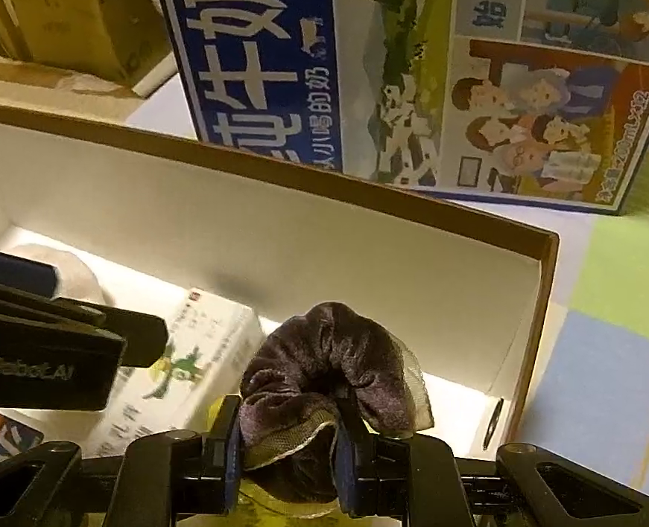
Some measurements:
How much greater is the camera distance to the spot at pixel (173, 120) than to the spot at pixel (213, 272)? 5.6 in
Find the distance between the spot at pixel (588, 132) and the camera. 11.5 in
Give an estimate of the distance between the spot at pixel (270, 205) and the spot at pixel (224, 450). 5.4 in
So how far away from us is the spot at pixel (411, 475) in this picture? 3.3 in
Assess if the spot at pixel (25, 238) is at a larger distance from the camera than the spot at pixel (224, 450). yes
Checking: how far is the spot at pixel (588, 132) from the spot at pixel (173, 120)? 12.2 in
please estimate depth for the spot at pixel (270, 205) 8.8 in
